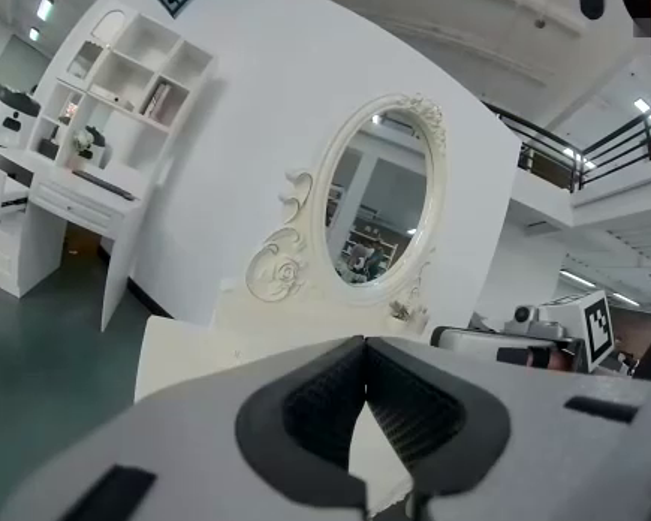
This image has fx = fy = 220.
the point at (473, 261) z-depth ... 98.0 cm
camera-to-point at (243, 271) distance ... 48.1 cm
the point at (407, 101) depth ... 53.1 cm
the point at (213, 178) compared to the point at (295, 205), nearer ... the point at (295, 205)
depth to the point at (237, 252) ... 138.3 cm
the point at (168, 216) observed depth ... 148.5 cm
